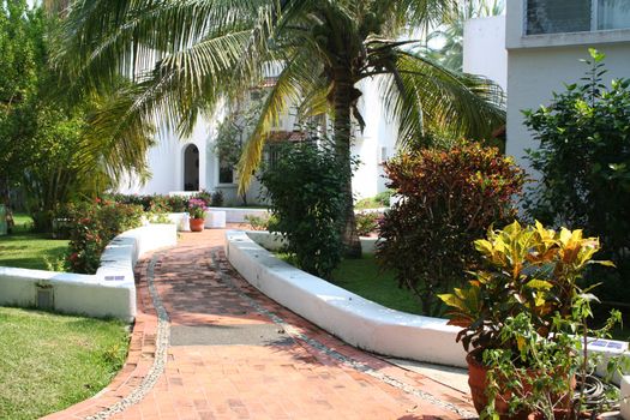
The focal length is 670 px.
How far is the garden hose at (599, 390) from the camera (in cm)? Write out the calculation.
Opposite edges: (574, 393), (619, 393)
Physical size ≈ 32.0 cm
Size in the image = 619 - 574 = 45 px
Depth = focal length × physical size / size in the image = 670 × 32.0 / 45 = 476.4 cm
